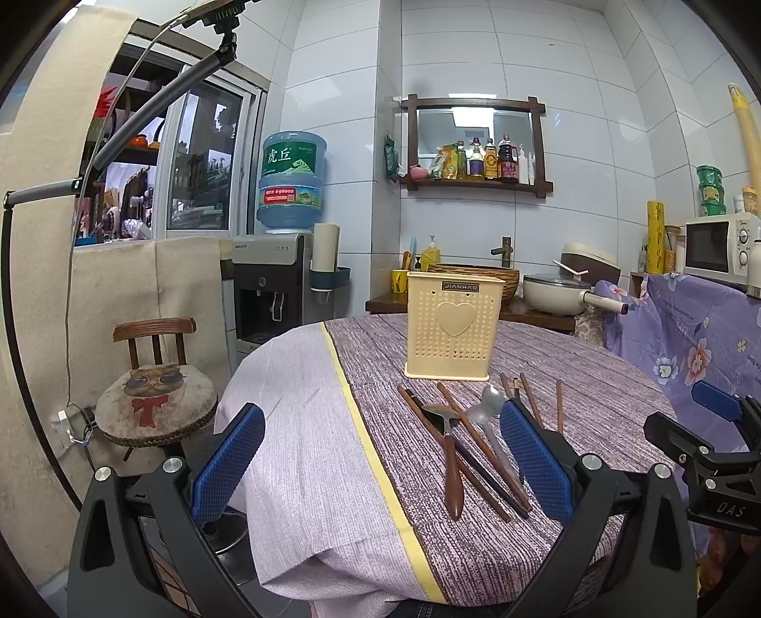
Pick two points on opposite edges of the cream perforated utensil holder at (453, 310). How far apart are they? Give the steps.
Actual span ≈ 13.0 cm
Edge pixels: (408, 324), (495, 328)
Span in the image = √((495 - 408)² + (328 - 324)²) = 87 px
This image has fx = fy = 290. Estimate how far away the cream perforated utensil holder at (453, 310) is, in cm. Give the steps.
Distance from the camera = focal length · actual span / span in the image = 290 · 13.0 / 87 = 43.3 cm
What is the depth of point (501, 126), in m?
1.19
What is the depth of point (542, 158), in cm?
112.6
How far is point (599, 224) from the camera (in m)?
1.13
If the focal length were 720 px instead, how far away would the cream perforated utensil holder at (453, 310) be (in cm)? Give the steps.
Distance from the camera = focal length · actual span / span in the image = 720 · 13.0 / 87 = 107.6 cm
